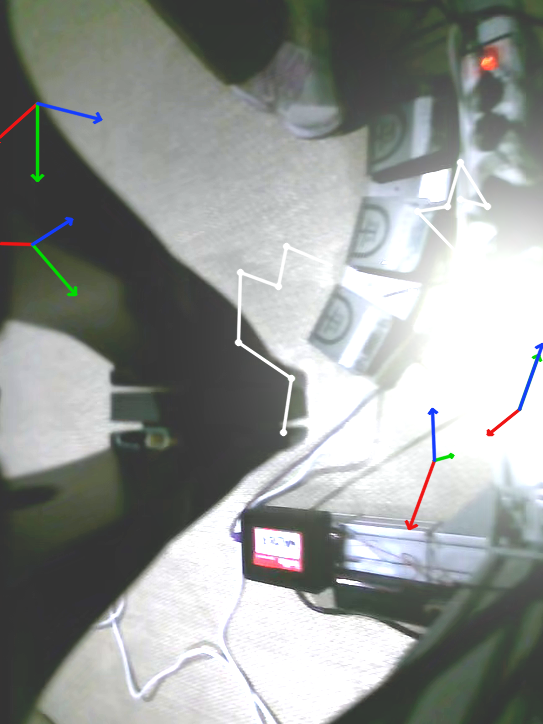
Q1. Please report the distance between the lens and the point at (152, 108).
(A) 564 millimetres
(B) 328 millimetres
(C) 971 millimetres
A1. C

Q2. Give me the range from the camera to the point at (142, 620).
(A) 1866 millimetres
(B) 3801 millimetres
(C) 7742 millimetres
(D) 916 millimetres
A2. D

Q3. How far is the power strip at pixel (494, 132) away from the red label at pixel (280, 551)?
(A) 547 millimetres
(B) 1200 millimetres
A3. A

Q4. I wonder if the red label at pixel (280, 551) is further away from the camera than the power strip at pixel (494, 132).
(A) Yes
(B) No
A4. A

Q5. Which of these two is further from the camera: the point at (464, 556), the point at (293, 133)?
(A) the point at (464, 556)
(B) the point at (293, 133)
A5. B

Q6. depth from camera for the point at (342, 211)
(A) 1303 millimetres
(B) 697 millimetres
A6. B

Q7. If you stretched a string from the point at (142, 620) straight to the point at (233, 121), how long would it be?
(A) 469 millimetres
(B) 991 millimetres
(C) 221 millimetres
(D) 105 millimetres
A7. B

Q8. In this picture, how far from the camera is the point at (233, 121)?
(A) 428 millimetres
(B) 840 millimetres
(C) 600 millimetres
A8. B

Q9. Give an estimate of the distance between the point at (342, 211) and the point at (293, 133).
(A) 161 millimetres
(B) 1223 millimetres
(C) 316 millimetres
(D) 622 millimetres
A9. A

